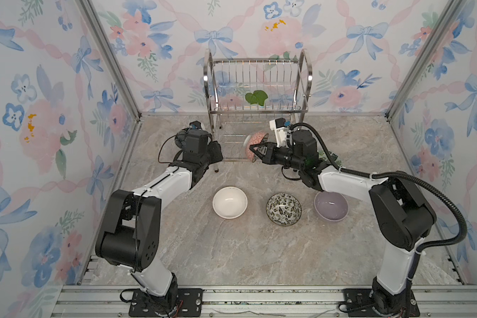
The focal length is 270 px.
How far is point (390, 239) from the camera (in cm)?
53.3
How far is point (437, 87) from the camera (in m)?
0.97
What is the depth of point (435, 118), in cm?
98.7
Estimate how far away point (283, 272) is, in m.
0.81
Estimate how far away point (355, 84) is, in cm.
115.0
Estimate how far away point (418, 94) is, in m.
1.09
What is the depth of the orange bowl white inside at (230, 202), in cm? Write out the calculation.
Endpoints: (217, 190), (242, 215)
Physical size ≈ 12.1 cm
Size in the image = √((242 - 217)² + (215 - 190)²) = 35 px
Depth = focal length × physical size / size in the image = 270 × 12.1 / 35 = 93.3 cm
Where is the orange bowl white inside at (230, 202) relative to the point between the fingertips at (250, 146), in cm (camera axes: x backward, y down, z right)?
-4.5, 19.7, -7.2
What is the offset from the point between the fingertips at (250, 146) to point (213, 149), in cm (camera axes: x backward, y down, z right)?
3.3, 0.7, -11.9
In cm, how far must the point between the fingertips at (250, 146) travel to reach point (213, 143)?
12.5
